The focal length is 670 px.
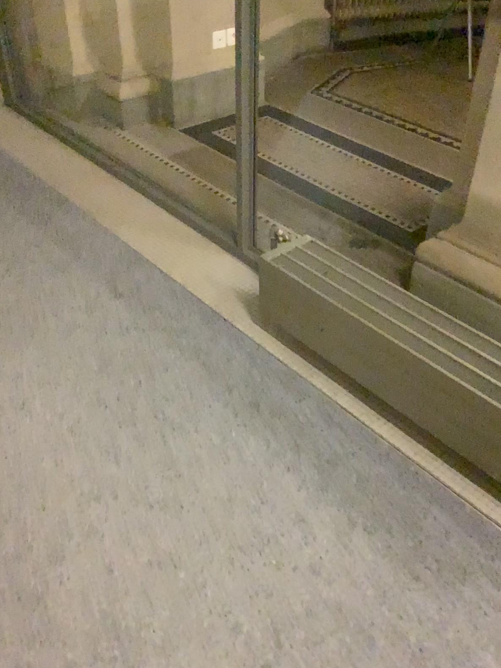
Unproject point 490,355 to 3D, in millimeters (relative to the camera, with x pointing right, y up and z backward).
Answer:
(591, -52, -1645)

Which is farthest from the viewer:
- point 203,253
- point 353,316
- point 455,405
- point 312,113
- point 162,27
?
point 312,113

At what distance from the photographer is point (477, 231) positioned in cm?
215

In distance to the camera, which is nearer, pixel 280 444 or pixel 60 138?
pixel 280 444

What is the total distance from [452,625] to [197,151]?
2587 millimetres

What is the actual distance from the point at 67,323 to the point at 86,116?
71.1 inches

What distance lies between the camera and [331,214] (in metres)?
2.75

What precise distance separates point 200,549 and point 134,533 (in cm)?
16

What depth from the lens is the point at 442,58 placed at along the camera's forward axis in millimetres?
4508

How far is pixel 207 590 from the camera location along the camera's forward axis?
1.46 metres

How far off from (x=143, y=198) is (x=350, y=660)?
2.13m

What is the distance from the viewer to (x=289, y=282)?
193 cm

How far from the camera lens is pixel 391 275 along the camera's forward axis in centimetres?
251

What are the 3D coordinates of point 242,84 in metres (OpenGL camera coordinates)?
(-0.03, 0.79, -2.16)

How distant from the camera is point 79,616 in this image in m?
1.41

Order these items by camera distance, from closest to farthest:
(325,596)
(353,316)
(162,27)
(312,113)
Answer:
(325,596) < (353,316) < (162,27) < (312,113)

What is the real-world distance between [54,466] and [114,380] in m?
0.34

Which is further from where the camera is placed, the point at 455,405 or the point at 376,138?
the point at 376,138

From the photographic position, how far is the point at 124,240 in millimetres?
2651

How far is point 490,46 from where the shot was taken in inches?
80.2

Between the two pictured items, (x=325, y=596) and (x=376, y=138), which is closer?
(x=325, y=596)

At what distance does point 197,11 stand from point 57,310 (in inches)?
74.6

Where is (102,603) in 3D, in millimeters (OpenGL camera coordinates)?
(-314, -571, -1428)
